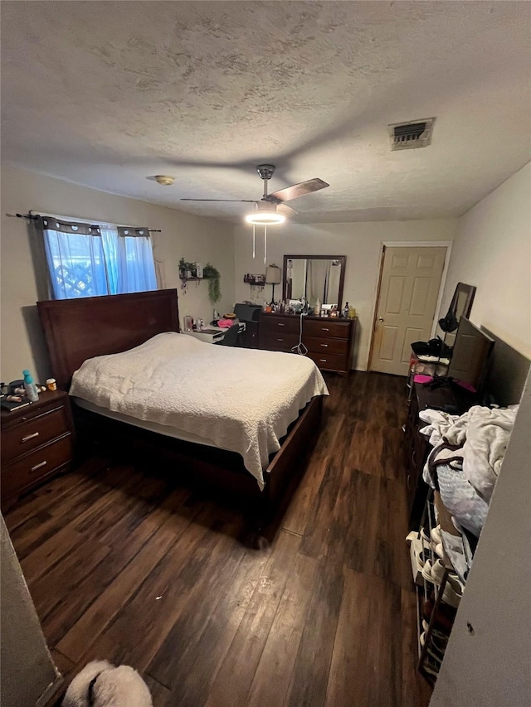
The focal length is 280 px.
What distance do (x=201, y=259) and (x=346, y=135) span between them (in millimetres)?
3068

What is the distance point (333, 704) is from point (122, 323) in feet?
10.3

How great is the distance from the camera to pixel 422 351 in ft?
9.89

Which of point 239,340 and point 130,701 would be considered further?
point 239,340

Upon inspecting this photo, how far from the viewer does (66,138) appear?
1579mm

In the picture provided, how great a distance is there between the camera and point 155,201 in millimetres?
3195

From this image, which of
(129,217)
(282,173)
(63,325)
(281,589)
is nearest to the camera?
(281,589)

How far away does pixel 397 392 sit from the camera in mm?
3951

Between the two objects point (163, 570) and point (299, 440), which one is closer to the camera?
point (163, 570)

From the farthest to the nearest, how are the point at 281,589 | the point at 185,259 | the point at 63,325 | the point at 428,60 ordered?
the point at 185,259 → the point at 63,325 → the point at 281,589 → the point at 428,60

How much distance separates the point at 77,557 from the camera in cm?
166

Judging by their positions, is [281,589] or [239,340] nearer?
[281,589]

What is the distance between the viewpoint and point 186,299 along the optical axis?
4012 millimetres

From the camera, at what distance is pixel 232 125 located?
1385 mm

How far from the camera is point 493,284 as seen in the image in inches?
81.5

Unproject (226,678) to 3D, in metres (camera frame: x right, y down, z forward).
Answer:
(-0.16, 1.39, 1.19)

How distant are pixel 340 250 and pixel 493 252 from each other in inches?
97.3

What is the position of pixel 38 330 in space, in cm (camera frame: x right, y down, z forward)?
(-193, -20, 237)

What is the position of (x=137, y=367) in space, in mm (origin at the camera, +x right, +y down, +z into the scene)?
(-1201, 132, 2619)

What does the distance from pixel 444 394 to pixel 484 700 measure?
1.87 m

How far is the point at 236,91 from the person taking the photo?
44.1 inches

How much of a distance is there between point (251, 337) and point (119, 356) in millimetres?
2484

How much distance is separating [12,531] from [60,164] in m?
2.53
